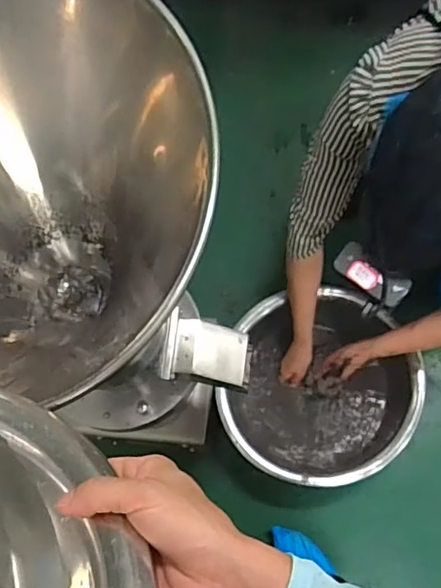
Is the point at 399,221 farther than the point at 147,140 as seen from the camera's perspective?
Yes

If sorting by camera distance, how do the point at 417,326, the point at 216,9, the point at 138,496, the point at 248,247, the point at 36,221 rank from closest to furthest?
the point at 138,496
the point at 36,221
the point at 417,326
the point at 248,247
the point at 216,9

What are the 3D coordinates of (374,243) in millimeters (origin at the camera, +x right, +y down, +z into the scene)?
(198, -52, 786)

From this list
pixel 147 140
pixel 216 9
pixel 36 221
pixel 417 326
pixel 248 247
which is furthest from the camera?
pixel 216 9

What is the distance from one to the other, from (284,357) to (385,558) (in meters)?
0.478

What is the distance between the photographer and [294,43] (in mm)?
1562

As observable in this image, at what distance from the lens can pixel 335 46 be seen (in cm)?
152.8

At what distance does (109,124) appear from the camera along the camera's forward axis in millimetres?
469

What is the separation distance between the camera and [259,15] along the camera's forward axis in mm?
1555

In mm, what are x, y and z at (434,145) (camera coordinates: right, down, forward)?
(219, -139, 656)

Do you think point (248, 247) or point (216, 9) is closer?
point (248, 247)

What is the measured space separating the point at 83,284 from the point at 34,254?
65 mm

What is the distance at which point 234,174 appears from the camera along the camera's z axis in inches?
54.07

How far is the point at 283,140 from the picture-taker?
1.425m

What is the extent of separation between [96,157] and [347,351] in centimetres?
74.1

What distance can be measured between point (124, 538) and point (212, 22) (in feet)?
4.884

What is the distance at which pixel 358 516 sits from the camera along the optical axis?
115.7cm

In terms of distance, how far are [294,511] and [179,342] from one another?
569mm

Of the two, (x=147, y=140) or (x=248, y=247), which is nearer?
(x=147, y=140)

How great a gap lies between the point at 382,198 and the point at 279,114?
2.494 feet

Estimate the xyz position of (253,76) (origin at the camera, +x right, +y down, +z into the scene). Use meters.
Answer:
(0.075, -0.482, 1.537)

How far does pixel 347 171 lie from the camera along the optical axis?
0.950 metres

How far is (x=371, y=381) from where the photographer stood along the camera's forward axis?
1.224m
